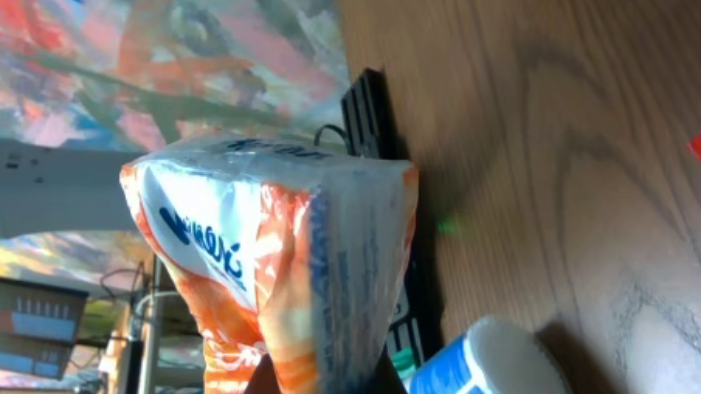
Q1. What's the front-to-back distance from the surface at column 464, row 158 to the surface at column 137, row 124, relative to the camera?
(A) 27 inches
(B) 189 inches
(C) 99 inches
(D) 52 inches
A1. (A) 27 inches

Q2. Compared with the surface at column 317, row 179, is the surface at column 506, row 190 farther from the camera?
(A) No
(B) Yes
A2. (B) Yes

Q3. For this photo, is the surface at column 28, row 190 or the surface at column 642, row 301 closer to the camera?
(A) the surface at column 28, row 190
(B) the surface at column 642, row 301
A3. (B) the surface at column 642, row 301

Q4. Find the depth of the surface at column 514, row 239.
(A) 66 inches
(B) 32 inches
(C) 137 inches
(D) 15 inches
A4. (D) 15 inches

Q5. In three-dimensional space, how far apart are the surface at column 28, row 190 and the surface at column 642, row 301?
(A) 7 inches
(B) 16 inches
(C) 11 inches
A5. (B) 16 inches

